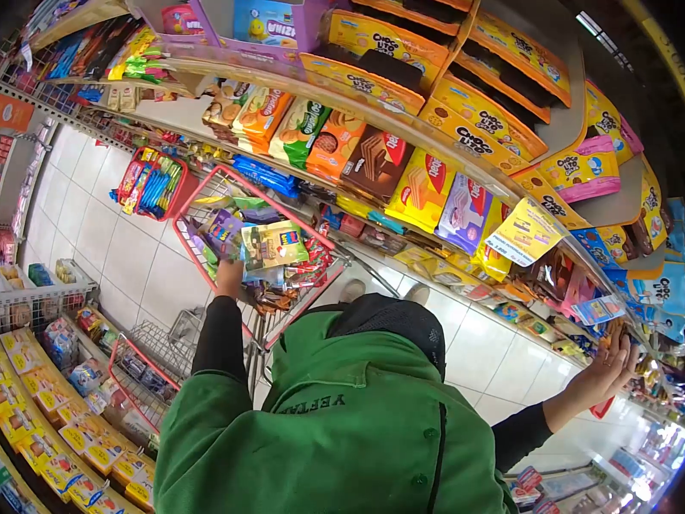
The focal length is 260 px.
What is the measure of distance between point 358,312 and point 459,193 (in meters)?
0.261

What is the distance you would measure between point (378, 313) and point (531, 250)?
23.7 cm

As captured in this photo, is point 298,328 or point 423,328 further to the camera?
point 298,328

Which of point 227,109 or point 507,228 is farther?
point 227,109

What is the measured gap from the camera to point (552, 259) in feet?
1.065

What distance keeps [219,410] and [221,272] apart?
13.07 inches

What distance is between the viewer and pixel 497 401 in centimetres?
115.5

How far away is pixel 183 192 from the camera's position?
98.4 centimetres

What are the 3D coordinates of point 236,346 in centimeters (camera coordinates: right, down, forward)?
(-16.1, 13.7, 36.3)

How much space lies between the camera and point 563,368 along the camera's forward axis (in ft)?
3.929

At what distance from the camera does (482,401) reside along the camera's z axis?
3.778 feet

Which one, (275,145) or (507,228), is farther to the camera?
(275,145)

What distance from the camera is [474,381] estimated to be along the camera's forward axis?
3.782 ft

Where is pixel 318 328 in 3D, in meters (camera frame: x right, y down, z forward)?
(-0.037, 0.114, 0.407)

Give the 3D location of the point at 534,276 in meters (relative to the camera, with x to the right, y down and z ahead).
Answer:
(0.301, 0.029, 0.331)

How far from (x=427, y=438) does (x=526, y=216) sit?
0.770 ft

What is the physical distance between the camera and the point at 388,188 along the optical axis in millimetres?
385

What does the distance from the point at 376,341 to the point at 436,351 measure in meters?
0.111

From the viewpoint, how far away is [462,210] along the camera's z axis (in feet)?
1.342

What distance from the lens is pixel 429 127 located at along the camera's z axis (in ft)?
0.695

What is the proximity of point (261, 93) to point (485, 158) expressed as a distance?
357mm
